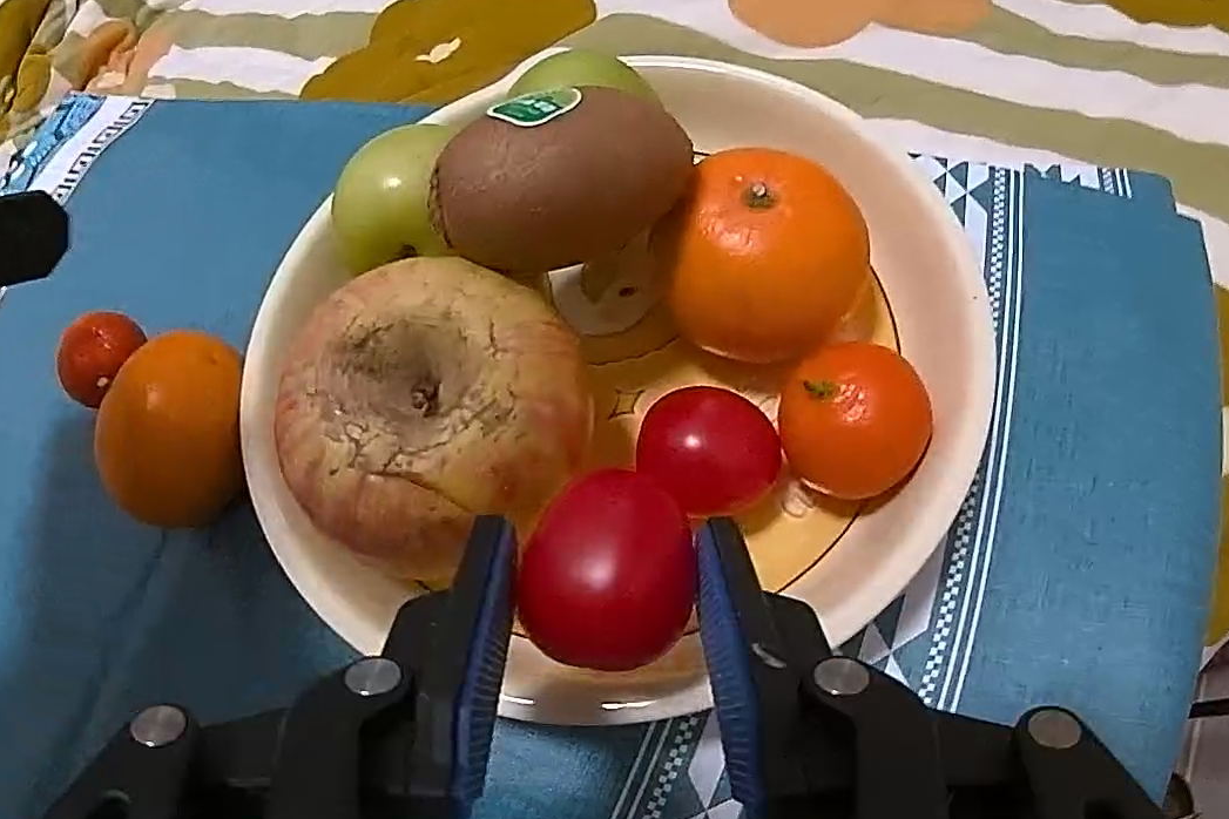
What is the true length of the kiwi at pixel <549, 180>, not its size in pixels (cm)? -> 6.1
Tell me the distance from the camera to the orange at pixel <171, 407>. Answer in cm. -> 16.8
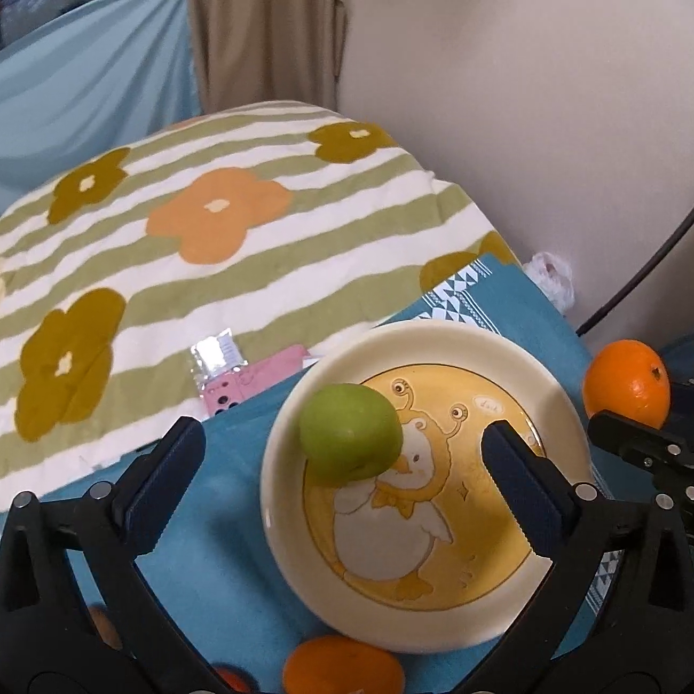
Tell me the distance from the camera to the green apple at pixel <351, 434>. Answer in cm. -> 14.5
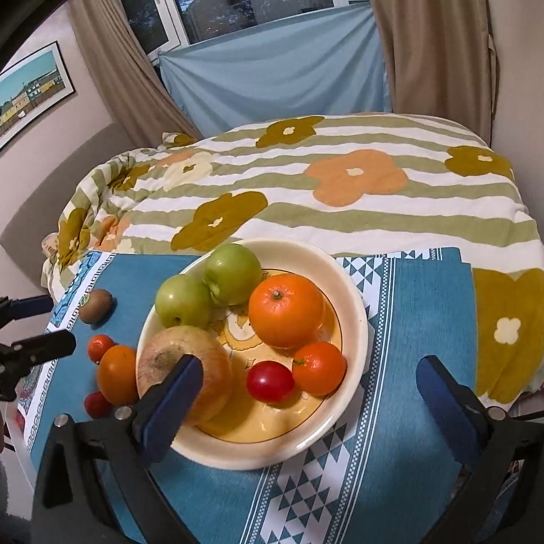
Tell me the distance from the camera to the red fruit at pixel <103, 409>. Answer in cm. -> 18.4
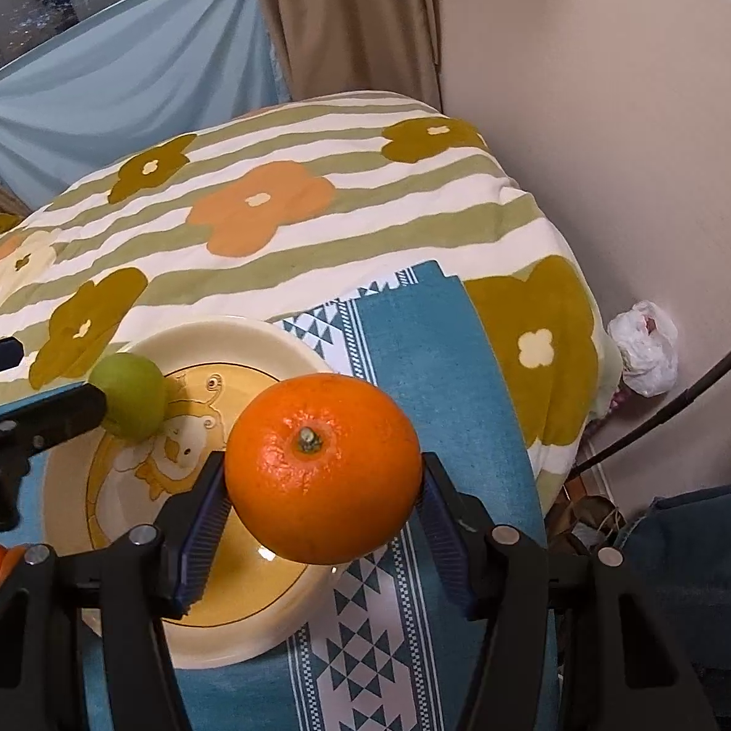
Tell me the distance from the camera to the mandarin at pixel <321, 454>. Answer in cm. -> 9.6
